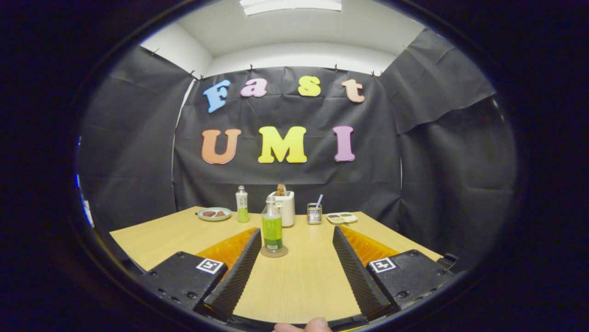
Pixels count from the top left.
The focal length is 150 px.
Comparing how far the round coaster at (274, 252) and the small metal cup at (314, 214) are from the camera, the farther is the small metal cup.
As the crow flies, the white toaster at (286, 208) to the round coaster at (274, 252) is 25.7cm.
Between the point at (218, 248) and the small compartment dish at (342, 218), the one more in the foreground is the point at (218, 248).
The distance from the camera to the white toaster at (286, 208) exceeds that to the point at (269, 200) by 17.9cm.
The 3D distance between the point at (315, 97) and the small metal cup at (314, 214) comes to 91.2cm.
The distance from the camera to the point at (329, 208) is 91.9cm.
